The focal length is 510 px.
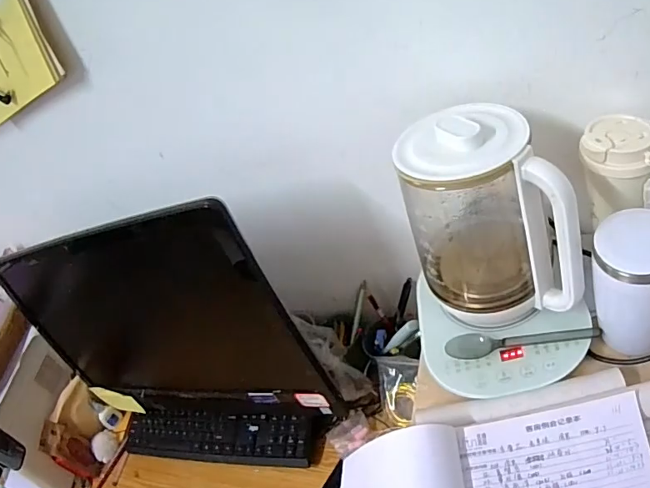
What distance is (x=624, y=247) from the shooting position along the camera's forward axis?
39.5cm

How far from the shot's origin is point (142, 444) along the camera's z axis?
89.5cm

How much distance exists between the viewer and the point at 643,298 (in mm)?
399

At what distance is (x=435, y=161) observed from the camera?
429 mm

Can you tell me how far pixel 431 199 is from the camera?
447 mm

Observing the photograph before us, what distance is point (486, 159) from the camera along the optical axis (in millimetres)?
407

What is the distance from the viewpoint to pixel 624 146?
424 mm

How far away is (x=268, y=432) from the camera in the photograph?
782mm

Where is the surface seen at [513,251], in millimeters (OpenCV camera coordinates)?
(193, 7, 502)

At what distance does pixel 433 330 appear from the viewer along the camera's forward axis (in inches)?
21.42

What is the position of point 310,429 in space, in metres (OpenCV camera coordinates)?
(-0.032, 0.281, 0.757)

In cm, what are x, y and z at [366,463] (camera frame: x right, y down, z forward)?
(3.2, 21.1, 46.8)
